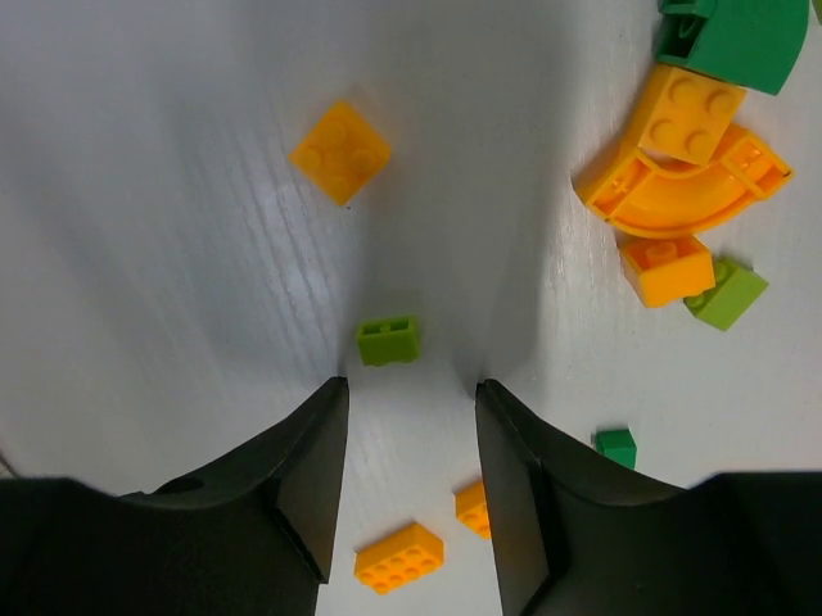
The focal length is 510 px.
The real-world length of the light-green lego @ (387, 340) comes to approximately 1.7 cm.
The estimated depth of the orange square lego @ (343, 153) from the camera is 10.8 cm.
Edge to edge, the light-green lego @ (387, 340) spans 1.2 cm.
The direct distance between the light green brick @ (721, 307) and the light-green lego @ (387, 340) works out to 8.5 cm.
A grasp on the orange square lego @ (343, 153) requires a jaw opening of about 1.7 cm.
